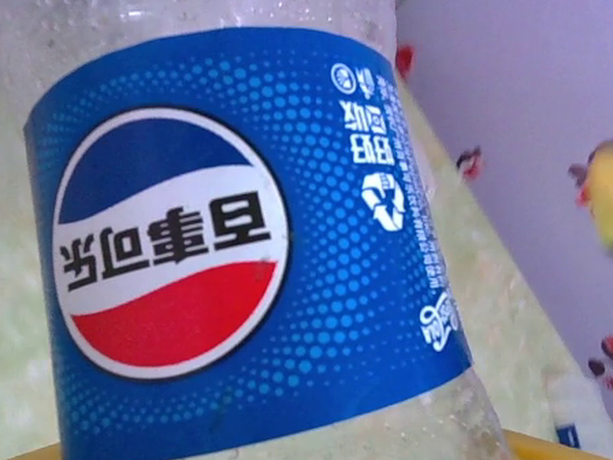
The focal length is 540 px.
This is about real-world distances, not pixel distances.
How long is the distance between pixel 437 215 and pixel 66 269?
556 millimetres

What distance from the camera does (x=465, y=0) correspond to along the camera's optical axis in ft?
2.21

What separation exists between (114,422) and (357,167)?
0.04 m

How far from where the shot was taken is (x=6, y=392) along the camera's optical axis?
0.923 ft

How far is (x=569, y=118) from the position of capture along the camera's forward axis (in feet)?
2.05

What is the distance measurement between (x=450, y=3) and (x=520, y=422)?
1.655ft

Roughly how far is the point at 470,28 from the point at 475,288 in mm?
334

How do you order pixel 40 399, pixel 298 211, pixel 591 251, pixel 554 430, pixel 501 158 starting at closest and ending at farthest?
pixel 298 211
pixel 40 399
pixel 554 430
pixel 591 251
pixel 501 158

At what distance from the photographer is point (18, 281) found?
12.27 inches

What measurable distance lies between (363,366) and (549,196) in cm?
67.6

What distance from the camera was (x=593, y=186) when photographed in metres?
0.18

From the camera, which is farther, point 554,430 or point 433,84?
point 433,84

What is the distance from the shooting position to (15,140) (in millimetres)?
352

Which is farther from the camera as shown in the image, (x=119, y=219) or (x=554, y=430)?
(x=554, y=430)

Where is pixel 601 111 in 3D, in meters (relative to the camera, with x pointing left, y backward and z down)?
(-0.330, -0.600, -0.132)

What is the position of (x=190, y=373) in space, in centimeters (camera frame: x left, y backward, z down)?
(1.1, -5.1, 1.4)

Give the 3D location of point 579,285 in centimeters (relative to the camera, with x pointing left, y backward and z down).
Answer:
(-33.8, -65.7, 6.9)

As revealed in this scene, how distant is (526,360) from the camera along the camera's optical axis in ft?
1.83

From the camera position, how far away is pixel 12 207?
0.33 metres

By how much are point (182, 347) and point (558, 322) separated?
725 mm

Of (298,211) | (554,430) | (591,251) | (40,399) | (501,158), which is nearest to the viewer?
(298,211)

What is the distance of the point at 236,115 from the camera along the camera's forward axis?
5.6 cm

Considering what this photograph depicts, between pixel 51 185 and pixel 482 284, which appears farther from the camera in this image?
pixel 482 284
